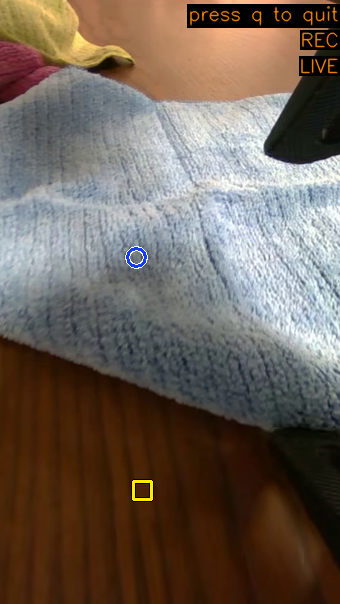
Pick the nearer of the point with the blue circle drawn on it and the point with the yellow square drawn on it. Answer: The point with the yellow square drawn on it is closer to the camera.
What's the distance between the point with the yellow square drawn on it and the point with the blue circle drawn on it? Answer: Estimated: 8.8 cm.
